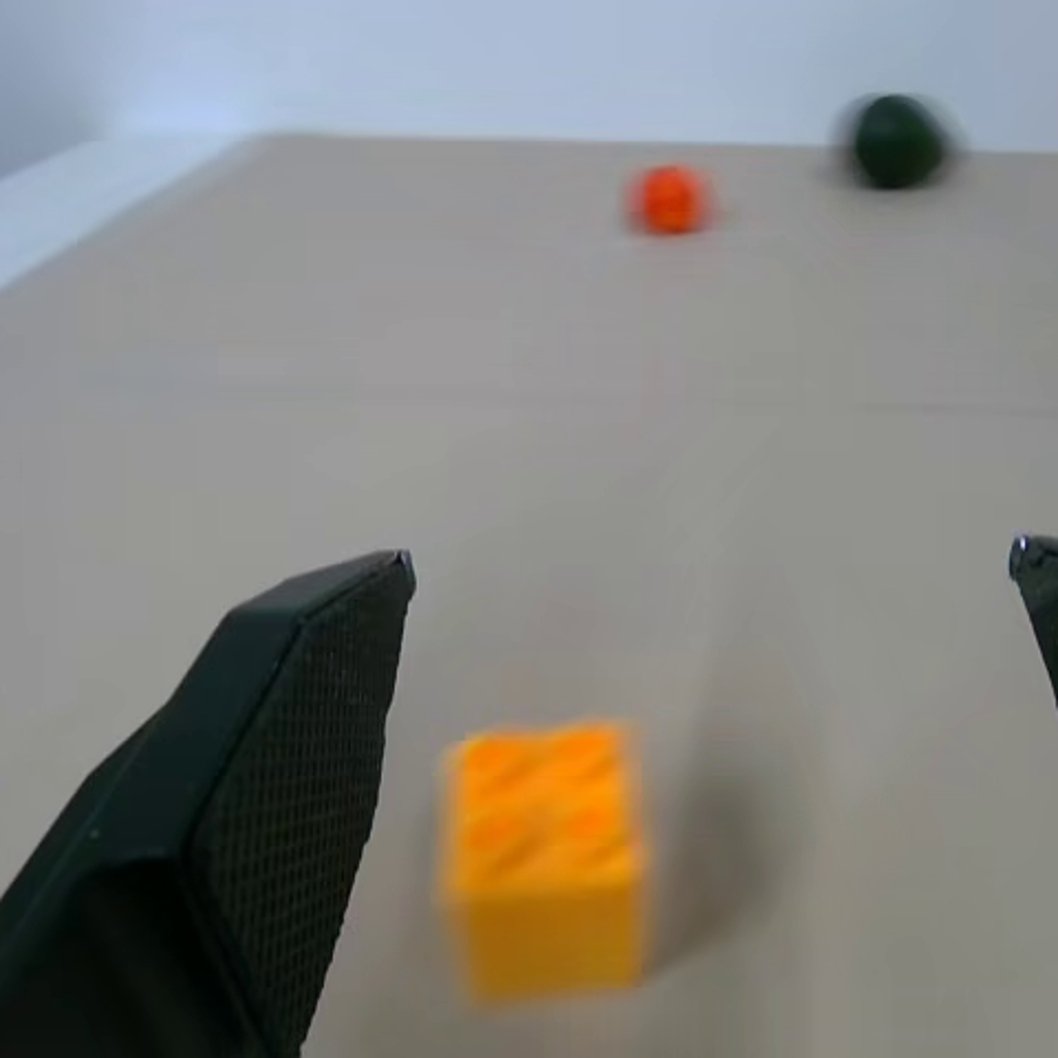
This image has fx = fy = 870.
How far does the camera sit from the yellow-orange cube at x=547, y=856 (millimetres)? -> 143 mm
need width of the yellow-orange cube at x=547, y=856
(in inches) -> 1.3 in
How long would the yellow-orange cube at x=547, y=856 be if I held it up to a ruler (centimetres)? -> 4.8 cm
